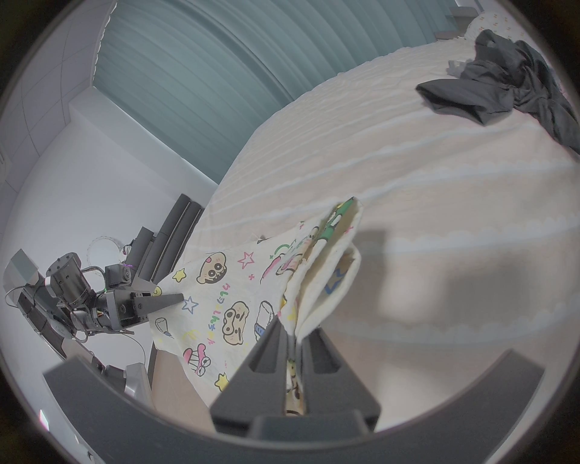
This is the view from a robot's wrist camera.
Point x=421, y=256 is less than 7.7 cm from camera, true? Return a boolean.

False

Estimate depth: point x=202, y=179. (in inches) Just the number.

82.1

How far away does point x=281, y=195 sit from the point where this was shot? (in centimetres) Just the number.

30.6

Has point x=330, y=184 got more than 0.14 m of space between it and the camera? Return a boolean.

True

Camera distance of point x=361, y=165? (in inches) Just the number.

8.2

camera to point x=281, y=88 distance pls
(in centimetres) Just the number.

101.7

